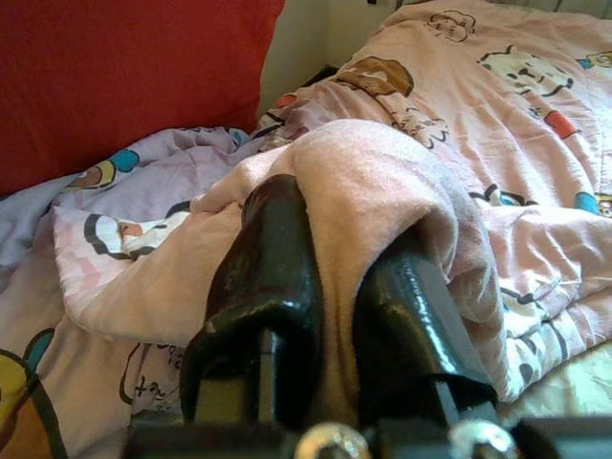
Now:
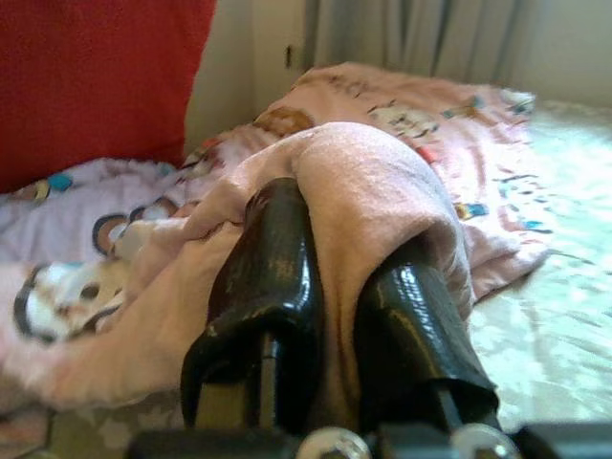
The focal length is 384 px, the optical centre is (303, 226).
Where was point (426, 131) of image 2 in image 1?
[559, 87]
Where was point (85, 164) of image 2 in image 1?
[151, 138]
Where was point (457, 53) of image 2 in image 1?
out of view
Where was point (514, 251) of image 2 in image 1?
out of view
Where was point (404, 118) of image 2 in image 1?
[527, 69]
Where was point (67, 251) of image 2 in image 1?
hidden
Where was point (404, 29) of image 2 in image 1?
out of view
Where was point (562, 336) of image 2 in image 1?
out of view
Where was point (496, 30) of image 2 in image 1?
out of view
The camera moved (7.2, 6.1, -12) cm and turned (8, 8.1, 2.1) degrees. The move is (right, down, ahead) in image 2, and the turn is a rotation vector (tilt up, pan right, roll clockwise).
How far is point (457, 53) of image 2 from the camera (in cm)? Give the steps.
In image 1: out of view, so can't triangulate
Estimated depth: about 128.5 cm
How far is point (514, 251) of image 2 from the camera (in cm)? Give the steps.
In image 1: out of view, so can't triangulate
Estimated depth: about 63.4 cm
